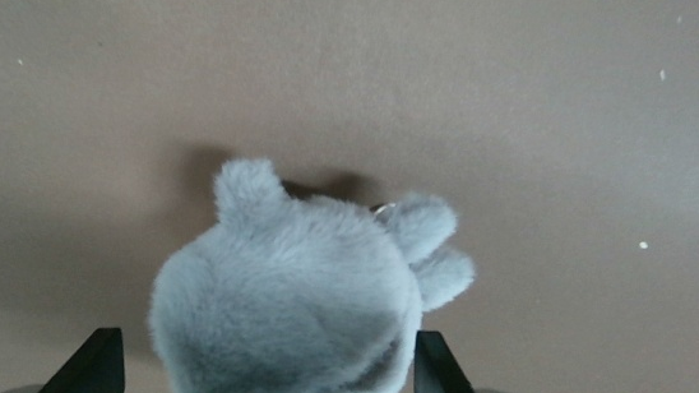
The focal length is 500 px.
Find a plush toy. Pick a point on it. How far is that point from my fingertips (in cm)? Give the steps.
Where the fingertips would meet: at (268, 358), depth ≈ 16.4 cm
Plush toy: at (286, 315), depth ≈ 14.4 cm
Ahead = object depth − fingertip depth = 14.4 − 16.4 = -2.0 cm
Right of the fingertips ≈ 0.6 cm
Down from the fingertips ≈ -2.0 cm
Distance = √(ahead² + right² + down²) = √((-2.0)² + 0.6² + (-2.0)²) = 2.9 cm
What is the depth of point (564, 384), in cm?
25.8
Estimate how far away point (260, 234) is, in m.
0.151
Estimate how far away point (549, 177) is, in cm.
22.4
